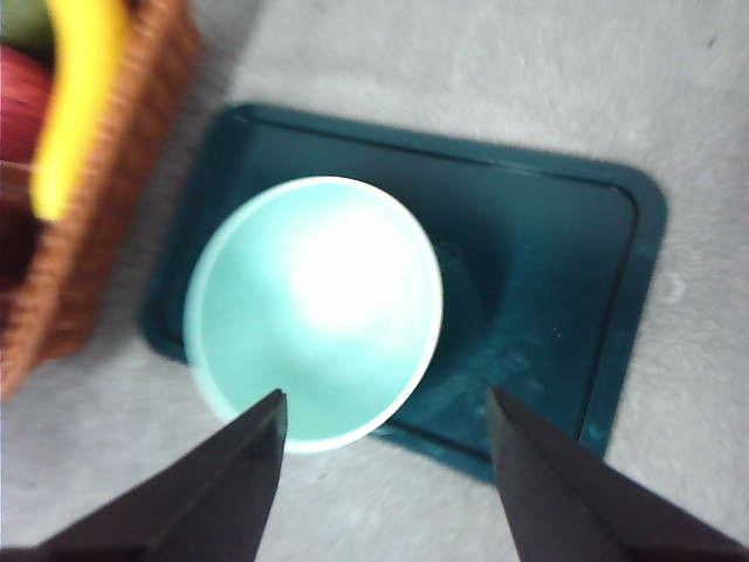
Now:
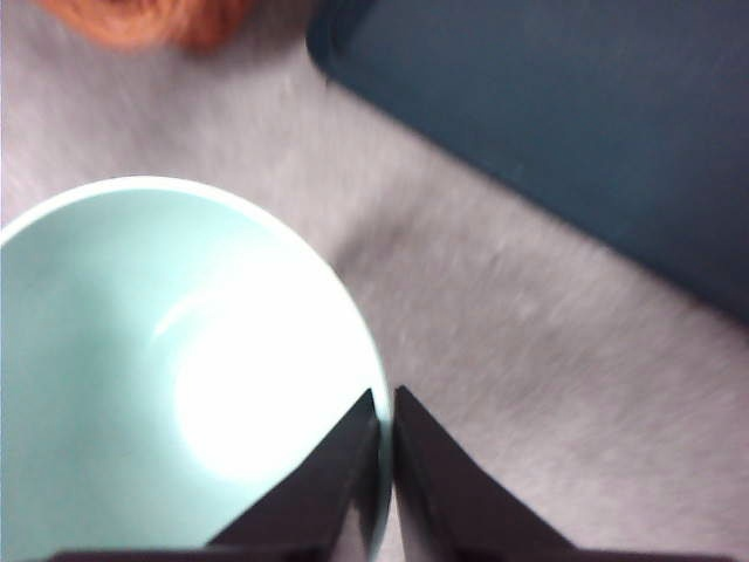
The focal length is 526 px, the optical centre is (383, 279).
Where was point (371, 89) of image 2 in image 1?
hidden
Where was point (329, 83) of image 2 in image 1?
[168, 356]
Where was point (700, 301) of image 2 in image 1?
[476, 472]
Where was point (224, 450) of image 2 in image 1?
out of view
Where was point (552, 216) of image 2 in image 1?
hidden
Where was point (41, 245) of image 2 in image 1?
out of view
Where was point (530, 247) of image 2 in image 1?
[344, 457]
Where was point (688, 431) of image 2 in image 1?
out of view
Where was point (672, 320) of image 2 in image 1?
[460, 493]
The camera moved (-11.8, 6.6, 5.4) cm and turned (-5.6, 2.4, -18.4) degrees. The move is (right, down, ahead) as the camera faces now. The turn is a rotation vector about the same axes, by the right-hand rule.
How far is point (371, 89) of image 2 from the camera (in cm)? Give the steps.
Same point in image 1: hidden, so can't triangulate
Depth by eye ≈ 24.9 cm
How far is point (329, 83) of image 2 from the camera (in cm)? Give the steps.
Same point in image 1: (168, 356)
Lens distortion: small
With the camera's turn undone = (168, 356) rotated by (5.6, -2.4, 18.4) degrees = (137, 230)
Disparity in x = 137 - 329 = -192 px
Pixels from centre = 137 - 383 = -246 px
Depth = (focal length * move right - pixels from centre * move ahead) / disparity = (526 * (-11.8) - (-246) * 5.4) / (-192) = (-6206.8 - (-1328.4)) / (-192) = -4878.4 / (-192) = 25.4 cm
